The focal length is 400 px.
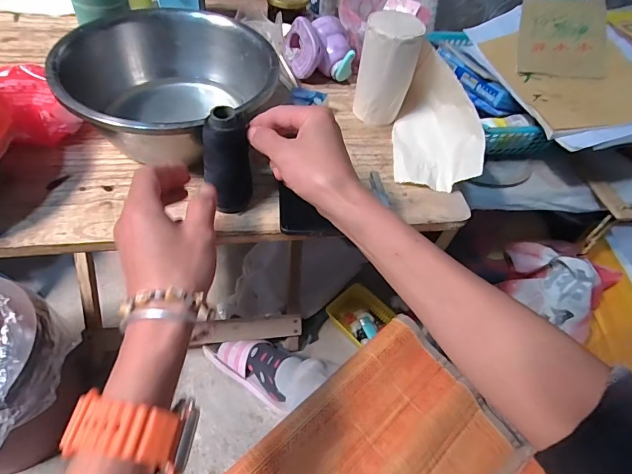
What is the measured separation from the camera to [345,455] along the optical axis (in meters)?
0.384

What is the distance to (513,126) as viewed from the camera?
635mm

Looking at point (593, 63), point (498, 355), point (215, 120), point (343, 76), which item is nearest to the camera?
point (498, 355)

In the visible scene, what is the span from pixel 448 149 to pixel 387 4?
0.292 metres

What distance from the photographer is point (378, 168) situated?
0.478 m

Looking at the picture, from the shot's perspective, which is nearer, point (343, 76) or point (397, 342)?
point (397, 342)

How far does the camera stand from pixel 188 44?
0.451 metres

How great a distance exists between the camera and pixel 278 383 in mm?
716

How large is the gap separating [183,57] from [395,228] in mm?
343

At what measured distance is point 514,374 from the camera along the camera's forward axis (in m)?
0.253

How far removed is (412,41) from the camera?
0.441 metres

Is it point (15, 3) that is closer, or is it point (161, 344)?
point (161, 344)

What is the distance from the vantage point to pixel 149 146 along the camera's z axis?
39.0 cm

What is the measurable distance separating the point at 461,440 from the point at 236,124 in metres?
0.369

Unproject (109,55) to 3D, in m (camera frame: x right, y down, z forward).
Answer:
(-0.215, -0.190, 0.404)

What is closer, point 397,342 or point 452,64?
point 397,342

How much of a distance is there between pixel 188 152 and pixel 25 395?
420mm

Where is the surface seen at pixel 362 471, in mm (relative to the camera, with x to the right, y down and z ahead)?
(43, 219, 380)

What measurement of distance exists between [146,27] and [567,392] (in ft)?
1.602

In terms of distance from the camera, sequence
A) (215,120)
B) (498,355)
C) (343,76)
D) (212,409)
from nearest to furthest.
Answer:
(498,355) → (215,120) → (343,76) → (212,409)

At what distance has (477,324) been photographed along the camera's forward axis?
264 mm

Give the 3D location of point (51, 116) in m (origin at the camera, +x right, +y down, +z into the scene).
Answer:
(-0.277, -0.127, 0.405)

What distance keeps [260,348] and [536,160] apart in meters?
0.619
